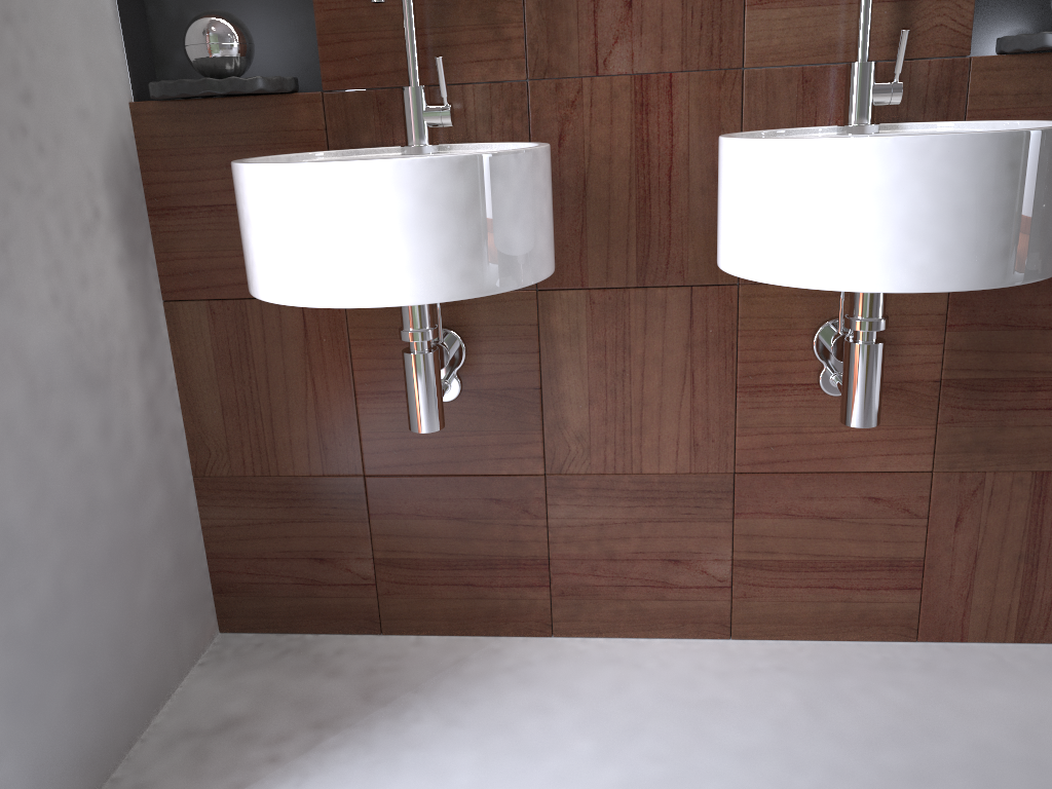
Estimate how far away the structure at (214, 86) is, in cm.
141.0
